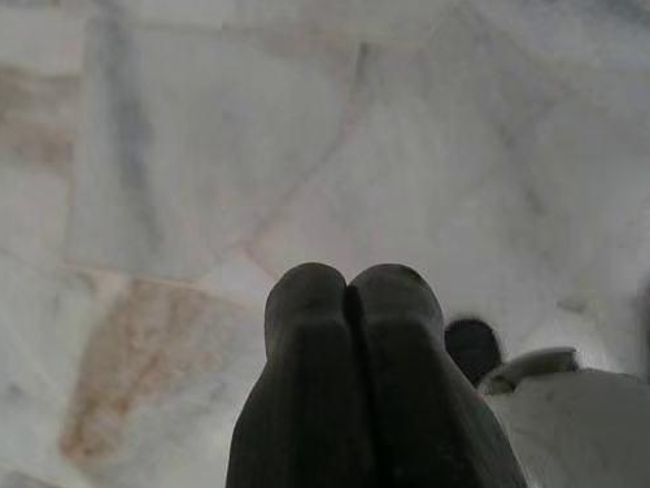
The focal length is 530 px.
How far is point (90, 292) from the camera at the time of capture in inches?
25.58

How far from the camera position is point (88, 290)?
65.0 centimetres

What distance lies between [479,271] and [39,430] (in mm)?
598

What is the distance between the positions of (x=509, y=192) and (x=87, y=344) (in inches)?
21.60

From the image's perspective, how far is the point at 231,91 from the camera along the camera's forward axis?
2.063 feet

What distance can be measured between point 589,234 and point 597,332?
114mm

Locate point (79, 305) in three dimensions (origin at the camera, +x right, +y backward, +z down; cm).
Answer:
(-31.3, -65.1, 7.9)

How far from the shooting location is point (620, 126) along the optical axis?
589 mm

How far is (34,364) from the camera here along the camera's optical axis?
2.164 ft

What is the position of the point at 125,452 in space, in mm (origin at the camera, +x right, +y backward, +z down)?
(-259, -654, 270)

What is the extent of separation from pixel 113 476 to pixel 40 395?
0.471 feet

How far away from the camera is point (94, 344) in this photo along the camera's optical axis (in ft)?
2.13

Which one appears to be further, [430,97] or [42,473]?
[42,473]

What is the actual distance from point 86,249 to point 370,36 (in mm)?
432

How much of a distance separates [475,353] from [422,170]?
0.723ft

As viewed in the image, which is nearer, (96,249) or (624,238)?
(624,238)

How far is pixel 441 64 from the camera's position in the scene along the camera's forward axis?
1.983ft

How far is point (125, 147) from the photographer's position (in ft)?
2.11

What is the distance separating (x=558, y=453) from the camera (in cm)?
21.0

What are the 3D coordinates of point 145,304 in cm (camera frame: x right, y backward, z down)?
(-22.5, -64.4, 7.6)
